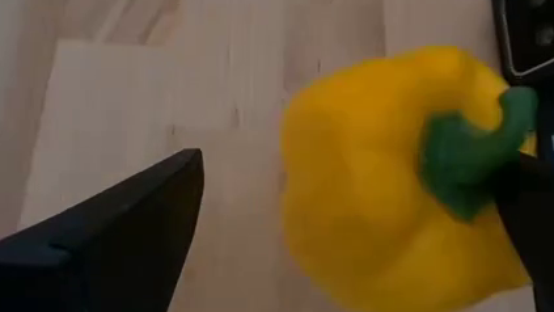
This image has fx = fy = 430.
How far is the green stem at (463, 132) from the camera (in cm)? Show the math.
True size ~ 2.0 cm
Edge pixels: (436, 115), (511, 163)
Size in pixels = sqrt((511 - 436)**2 + (163 - 115)**2) = 89 px
Distance = focal length * true size / size in pixels = 430 * 2.0 / 89 = 9.7 cm
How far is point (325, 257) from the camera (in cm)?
10.6
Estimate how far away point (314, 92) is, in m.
0.113
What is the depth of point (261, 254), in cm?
15.9
